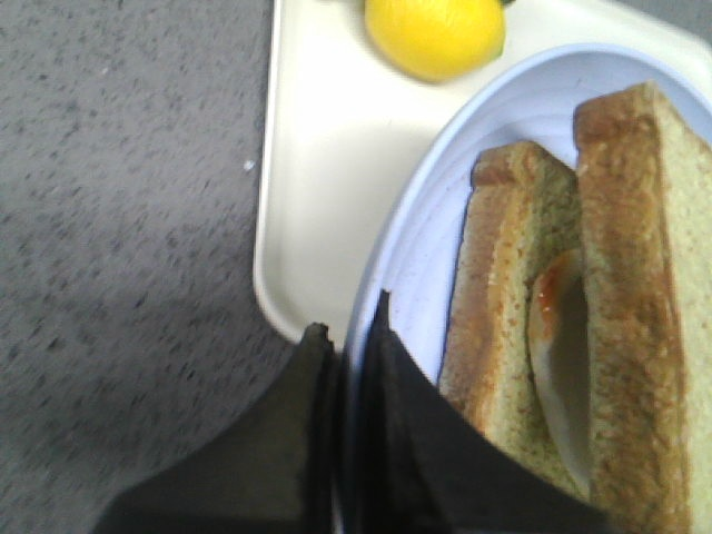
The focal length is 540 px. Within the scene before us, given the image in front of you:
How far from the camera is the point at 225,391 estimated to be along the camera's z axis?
22.4cm

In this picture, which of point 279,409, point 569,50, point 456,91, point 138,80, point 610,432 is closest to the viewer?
point 279,409

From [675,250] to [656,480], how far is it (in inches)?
2.18

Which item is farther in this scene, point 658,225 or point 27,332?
point 27,332

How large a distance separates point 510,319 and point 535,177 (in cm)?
4.9

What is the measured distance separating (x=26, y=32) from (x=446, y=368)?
0.226 m

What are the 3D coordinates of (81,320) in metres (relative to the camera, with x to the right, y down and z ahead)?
(-0.106, 0.030, 0.212)

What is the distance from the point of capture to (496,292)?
0.172 meters

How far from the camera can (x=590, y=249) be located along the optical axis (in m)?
0.155

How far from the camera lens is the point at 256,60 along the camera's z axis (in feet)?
0.936

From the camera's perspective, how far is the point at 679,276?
5.31 inches

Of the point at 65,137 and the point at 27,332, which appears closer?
the point at 27,332

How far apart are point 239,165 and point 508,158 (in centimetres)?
13.4

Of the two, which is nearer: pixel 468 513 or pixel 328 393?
pixel 468 513

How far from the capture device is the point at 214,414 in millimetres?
220

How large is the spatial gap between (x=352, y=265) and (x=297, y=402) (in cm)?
18.4

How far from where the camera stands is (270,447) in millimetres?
72

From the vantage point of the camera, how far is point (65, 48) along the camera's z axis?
24.4cm

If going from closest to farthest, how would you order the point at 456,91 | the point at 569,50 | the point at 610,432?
the point at 610,432 → the point at 569,50 → the point at 456,91

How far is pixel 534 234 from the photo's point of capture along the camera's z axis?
17.9cm

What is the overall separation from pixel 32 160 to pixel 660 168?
226 millimetres

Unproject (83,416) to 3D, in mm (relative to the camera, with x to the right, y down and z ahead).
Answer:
(-99, 63, 200)

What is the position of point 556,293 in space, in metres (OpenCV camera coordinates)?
(0.064, 0.016, 0.175)
